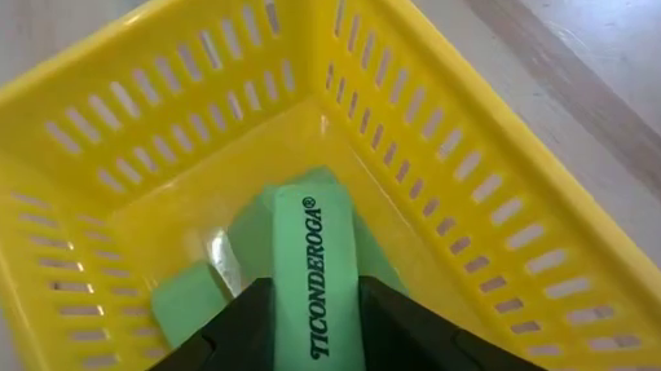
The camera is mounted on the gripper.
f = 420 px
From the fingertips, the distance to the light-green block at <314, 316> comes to 1.3 cm.
